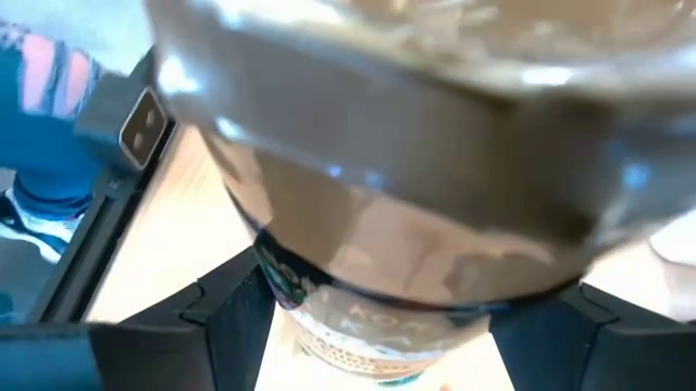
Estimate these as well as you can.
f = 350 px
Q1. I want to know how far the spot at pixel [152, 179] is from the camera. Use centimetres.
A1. 25.1

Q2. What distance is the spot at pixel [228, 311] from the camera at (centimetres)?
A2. 6.7

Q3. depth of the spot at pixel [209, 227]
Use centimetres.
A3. 25.0

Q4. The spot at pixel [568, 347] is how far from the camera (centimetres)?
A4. 6.6

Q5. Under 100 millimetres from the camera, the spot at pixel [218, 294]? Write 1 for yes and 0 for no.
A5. 1

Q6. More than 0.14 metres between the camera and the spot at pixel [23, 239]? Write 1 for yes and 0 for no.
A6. 1

